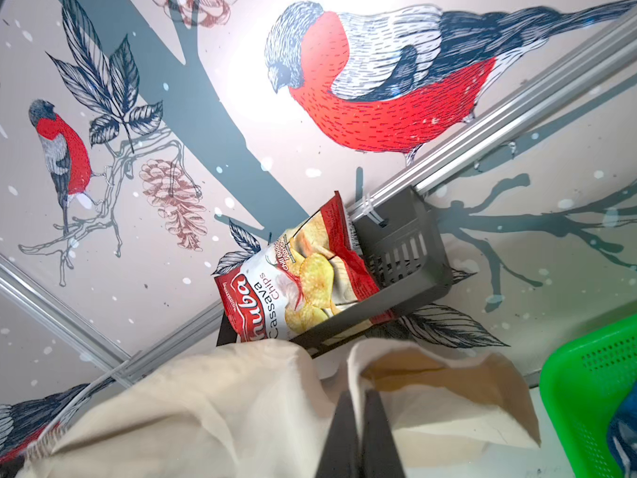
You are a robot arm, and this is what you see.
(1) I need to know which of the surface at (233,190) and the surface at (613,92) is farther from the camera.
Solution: the surface at (233,190)
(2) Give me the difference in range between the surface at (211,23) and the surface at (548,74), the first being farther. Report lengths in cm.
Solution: about 10 cm
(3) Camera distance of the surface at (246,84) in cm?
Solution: about 46 cm
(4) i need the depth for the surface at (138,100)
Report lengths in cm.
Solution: about 52 cm
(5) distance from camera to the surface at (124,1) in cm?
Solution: about 46 cm
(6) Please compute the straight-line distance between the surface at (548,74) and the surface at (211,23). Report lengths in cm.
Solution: about 43 cm
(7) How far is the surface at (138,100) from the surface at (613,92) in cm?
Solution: about 65 cm
